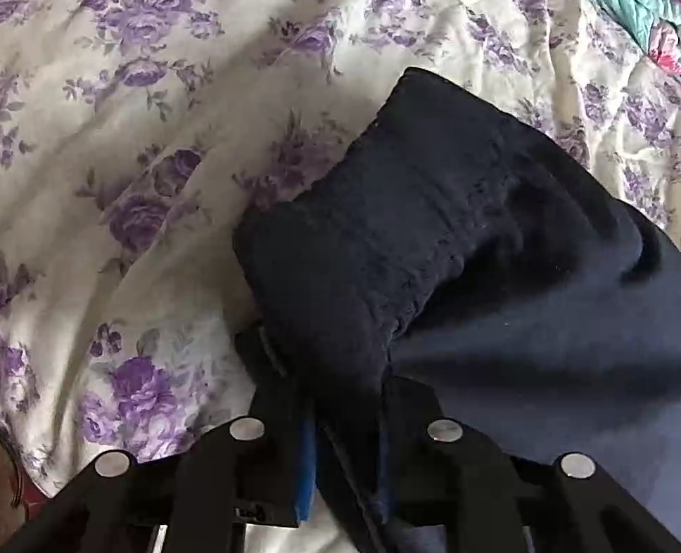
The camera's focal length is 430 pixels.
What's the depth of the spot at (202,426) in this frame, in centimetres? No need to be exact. 12
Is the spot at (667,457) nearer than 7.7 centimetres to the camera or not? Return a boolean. false
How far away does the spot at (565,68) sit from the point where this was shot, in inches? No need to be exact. 10
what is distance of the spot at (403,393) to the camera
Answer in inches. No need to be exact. 4
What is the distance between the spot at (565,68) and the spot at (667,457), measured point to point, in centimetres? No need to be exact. 26
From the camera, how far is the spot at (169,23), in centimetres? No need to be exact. 16
